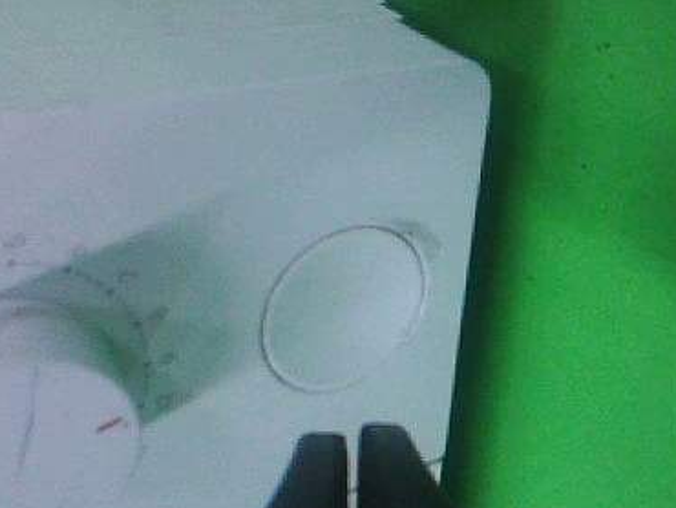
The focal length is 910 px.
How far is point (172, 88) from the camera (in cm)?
14.6
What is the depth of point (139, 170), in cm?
13.8
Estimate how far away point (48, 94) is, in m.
0.14
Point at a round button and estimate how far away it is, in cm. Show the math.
Position in the image: (342, 311)
Edge pixels: (275, 373), (408, 240)
Size in pixels = sqrt((408 - 275)^2 + (373 - 240)^2) = 188 px
Real size: about 3.4 cm
Depth = focal length * real size / size in pixels = 910 * 3.4 / 188 = 16.5 cm
